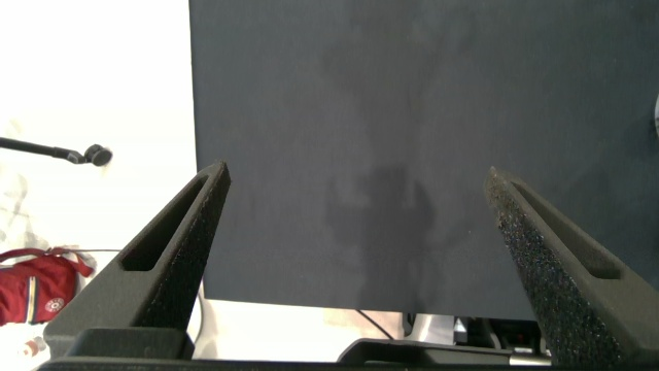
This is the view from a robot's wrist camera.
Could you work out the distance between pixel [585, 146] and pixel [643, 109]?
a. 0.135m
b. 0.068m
b.
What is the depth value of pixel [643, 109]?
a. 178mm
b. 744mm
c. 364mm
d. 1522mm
c.
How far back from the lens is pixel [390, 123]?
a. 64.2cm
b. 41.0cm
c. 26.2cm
b.
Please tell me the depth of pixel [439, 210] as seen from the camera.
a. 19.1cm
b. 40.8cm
b.
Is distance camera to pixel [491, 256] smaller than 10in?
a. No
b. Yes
a.
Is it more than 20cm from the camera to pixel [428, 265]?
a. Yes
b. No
a.
